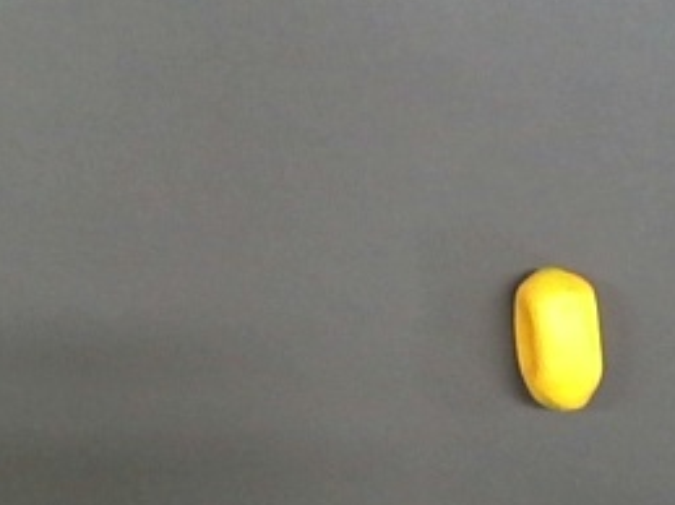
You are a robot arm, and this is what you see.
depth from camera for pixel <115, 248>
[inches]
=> 23.1
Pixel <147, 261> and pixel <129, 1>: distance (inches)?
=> 5.8
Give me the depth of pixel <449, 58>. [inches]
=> 22.4
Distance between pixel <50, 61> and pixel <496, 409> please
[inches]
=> 13.0
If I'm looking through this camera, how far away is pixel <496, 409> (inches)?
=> 23.8
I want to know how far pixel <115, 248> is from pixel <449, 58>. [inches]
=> 8.7
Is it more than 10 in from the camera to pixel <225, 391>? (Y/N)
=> Y
